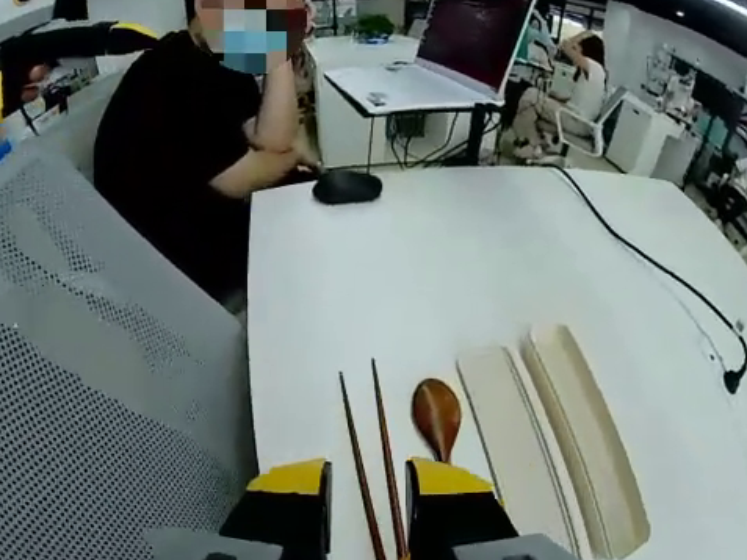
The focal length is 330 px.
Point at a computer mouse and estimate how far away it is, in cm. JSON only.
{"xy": [348, 186], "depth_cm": 44.5}
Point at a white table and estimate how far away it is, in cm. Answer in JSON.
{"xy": [470, 277], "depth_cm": 35.9}
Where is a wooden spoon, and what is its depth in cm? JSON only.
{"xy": [436, 415], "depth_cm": 25.2}
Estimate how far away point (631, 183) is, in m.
0.56
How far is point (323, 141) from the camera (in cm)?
197.3
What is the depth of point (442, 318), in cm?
32.5
